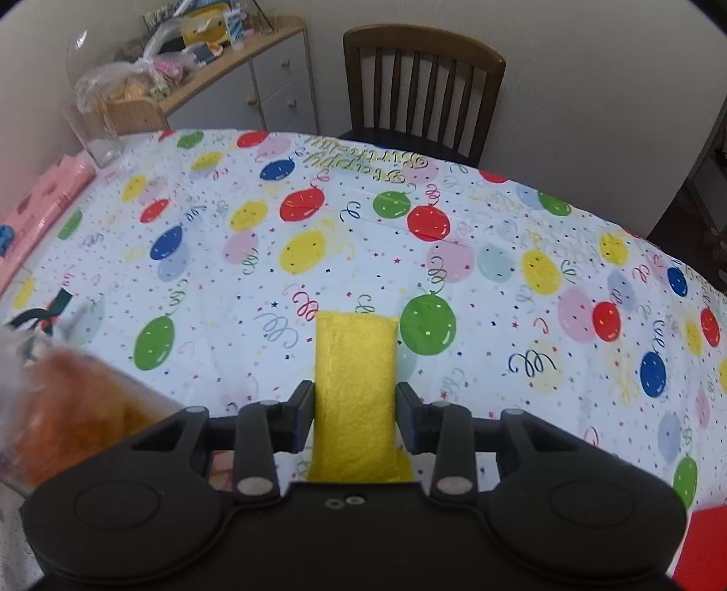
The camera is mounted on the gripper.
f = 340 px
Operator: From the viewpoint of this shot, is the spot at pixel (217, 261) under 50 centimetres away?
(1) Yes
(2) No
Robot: 1
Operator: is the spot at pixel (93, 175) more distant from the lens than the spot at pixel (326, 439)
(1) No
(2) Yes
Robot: 2
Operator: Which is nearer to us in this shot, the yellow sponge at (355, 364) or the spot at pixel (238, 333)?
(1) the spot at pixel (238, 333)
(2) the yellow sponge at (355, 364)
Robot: 2
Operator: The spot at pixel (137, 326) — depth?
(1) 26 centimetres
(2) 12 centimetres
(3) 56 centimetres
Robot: 1
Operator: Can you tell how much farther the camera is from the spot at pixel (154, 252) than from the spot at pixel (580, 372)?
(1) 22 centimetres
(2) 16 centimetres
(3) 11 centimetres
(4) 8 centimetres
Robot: 4
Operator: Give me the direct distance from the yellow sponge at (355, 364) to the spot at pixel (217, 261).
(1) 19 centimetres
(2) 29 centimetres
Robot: 1
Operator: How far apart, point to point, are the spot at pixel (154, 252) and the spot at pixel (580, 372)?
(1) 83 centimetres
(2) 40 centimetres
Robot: 2
